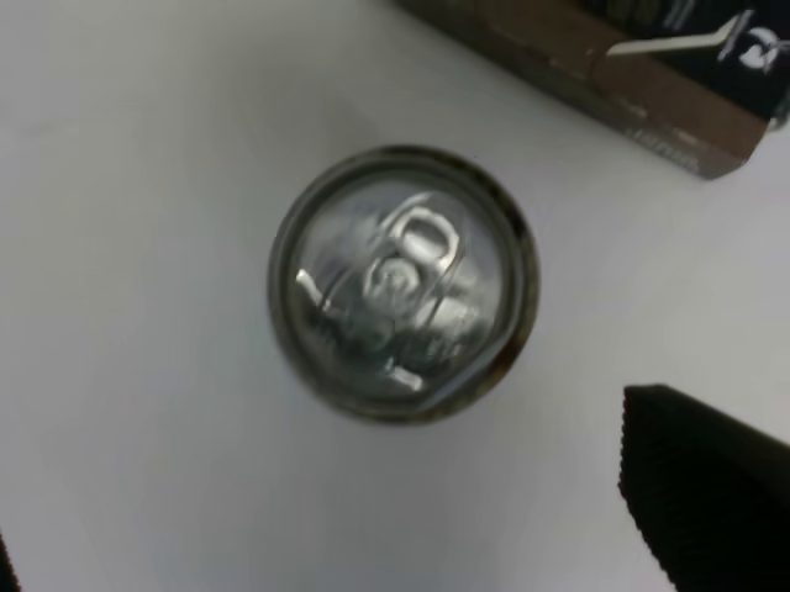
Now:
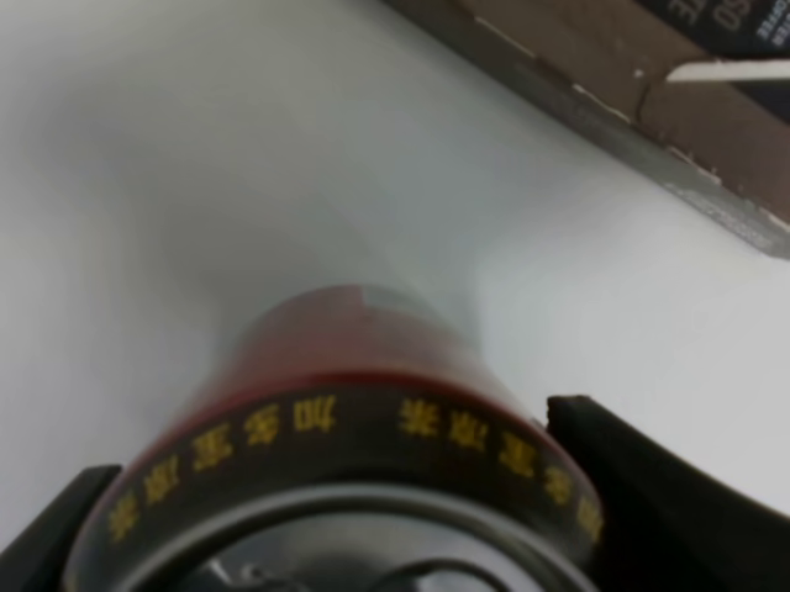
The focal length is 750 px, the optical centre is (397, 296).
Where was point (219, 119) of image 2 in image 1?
[357, 120]
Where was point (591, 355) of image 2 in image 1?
[599, 261]
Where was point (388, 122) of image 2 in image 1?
[459, 116]
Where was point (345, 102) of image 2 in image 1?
[432, 106]
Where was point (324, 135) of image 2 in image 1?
[420, 126]
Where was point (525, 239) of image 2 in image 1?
[550, 185]
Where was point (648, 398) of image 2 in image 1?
[642, 290]
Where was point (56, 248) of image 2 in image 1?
[262, 201]
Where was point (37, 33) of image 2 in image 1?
[255, 78]
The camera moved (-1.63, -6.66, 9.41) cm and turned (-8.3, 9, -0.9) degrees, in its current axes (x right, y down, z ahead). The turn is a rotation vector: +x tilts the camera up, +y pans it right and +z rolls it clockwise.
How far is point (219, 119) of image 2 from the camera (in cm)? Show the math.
In image 1: (357, 120)
Lens distortion: small
With the camera's turn undone = (357, 120) rotated by (8.3, -9, 0.9) degrees = (236, -7)
Disparity in y = -7 − 119 = -126 px
Pixels from centre = -7 − 296 = -303 px
Depth = (focal length × move down − pixels from centre × move ahead) ÷ disparity = (750 × (-6.66) − (-303) × 9.41) ÷ (-126) = (-4995 − (-2851.23)) ÷ (-126) = -2143.77 ÷ (-126) = 17.0 cm
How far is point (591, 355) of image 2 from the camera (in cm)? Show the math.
In image 1: (599, 261)
Lens distortion: small
With the camera's turn undone = (599, 261) rotated by (8.3, -9, 0.9) degrees = (480, 155)
Disparity in y = 155 − 355 = -200 px
Pixels from centre = 155 − 296 = -141 px
Depth = (focal length × move down − pixels from centre × move ahead) ÷ disparity = (750 × (-6.66) − (-141) × 9.41) ÷ (-200) = (-4995 − (-1326.81)) ÷ (-200) = -3668.19 ÷ (-200) = 18.3 cm
